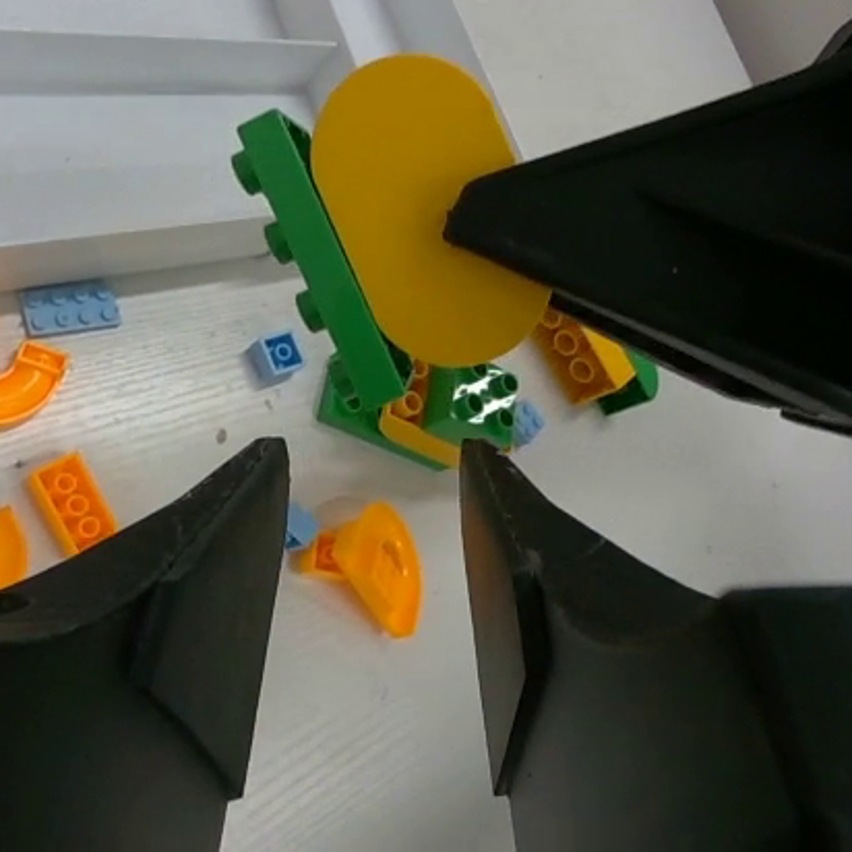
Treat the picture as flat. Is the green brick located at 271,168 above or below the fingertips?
above
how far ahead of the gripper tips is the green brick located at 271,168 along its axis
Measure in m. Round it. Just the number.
0.05
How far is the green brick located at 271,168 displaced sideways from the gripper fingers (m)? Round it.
left by 0.02
